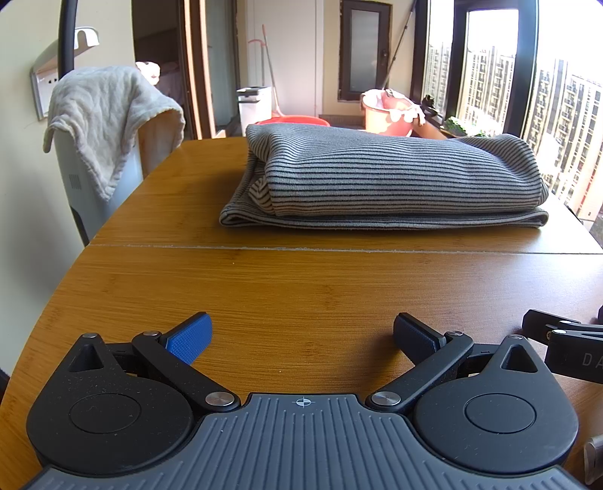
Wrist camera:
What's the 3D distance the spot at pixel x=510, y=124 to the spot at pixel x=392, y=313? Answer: Approx. 1348 millimeters.
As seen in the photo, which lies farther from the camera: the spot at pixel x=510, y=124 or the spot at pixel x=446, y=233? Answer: The spot at pixel x=510, y=124.
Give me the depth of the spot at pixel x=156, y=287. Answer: Approx. 173 millimeters.
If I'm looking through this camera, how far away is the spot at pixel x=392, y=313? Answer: Approx. 158 millimeters.
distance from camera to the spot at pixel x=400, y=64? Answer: Approx. 1945 millimeters.
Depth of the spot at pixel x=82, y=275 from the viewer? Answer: Approx. 181 millimeters.
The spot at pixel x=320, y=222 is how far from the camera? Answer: Approx. 209 millimeters.
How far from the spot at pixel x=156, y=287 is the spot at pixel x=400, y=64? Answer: Approx. 2578 millimeters.
